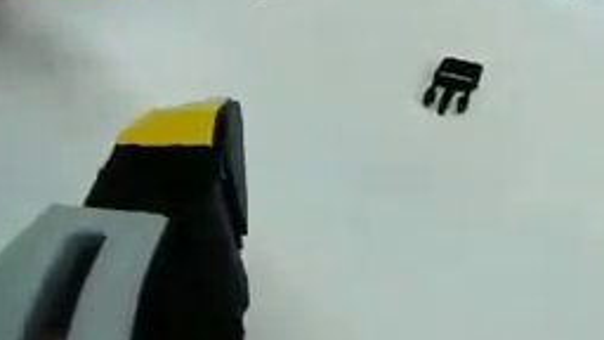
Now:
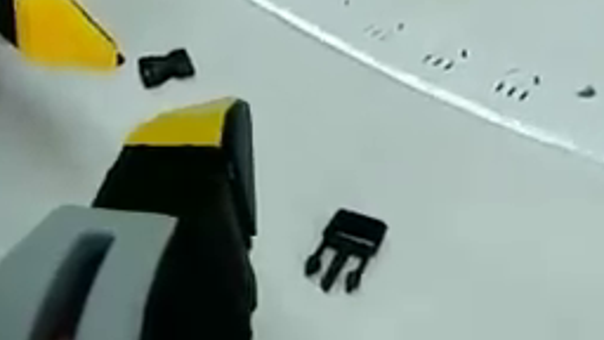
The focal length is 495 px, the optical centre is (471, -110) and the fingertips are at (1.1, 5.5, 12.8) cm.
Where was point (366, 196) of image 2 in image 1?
[460, 53]
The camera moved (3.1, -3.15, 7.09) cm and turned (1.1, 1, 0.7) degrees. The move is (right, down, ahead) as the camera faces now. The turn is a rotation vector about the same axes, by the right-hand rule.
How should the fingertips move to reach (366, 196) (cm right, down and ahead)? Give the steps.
In image 1: (460, 53)
Lens distortion: too large to triangulate
Depth ~ 15.6 cm
Right of the camera ~ -3.9 cm
Down from the camera ~ 11.4 cm
From the fingertips = (right, down, depth) - fingertips = (-3.9, 11.4, 15.6) - (1.1, 5.5, 12.8) = (-5.0, 5.9, 2.8) cm
Between the fingers? no
